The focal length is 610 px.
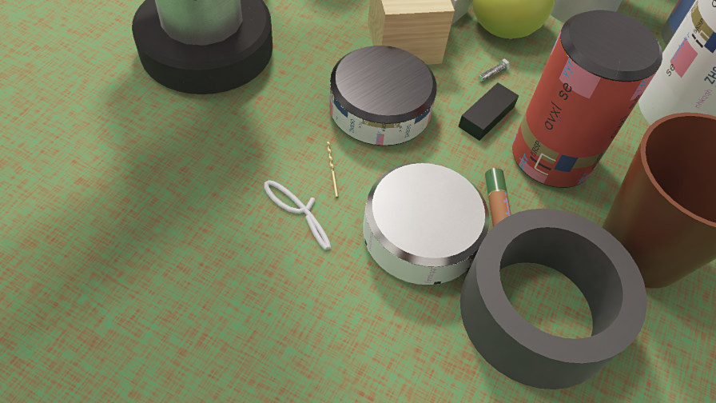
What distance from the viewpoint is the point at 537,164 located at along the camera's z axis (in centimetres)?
46.0

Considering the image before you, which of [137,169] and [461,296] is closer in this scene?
[461,296]

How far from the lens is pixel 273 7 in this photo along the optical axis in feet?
1.880

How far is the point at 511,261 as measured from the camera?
16.86 inches

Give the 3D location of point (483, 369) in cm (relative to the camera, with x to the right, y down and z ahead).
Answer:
(8.0, 10.7, 38.9)

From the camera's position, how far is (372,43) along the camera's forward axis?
21.78 inches

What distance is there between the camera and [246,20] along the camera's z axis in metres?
0.508

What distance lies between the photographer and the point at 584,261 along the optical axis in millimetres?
408

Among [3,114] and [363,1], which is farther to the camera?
[363,1]

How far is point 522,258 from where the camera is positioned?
43.0cm

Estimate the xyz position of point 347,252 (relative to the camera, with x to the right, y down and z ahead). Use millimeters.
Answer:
(-8, 36, 430)

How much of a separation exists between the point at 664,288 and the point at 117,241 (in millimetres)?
385

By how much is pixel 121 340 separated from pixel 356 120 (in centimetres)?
22.5

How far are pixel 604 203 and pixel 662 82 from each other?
4.62 inches

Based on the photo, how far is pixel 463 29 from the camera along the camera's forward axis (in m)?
0.574

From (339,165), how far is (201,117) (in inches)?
4.72

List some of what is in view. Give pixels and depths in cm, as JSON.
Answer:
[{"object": "can", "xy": [585, 96], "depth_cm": 39.4}]
